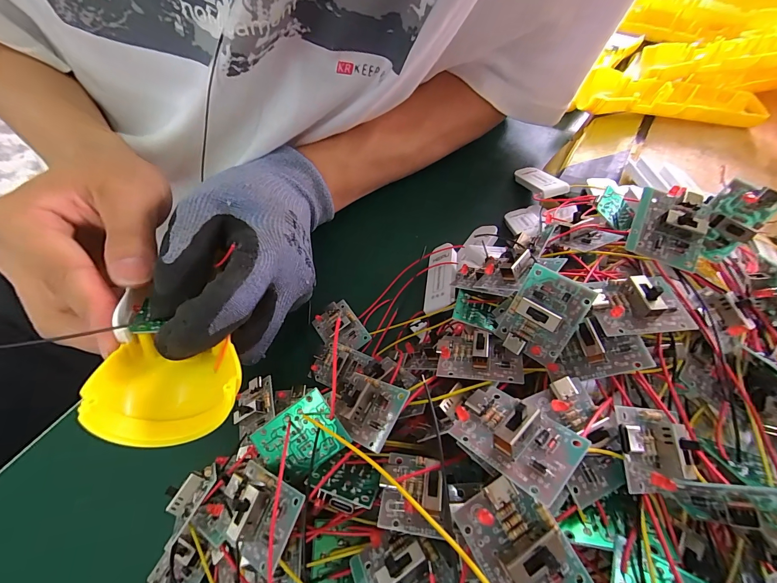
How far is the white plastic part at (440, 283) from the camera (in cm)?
22.9
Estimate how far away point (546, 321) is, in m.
0.13
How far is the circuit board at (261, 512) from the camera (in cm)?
12.4
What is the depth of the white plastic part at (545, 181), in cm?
27.6
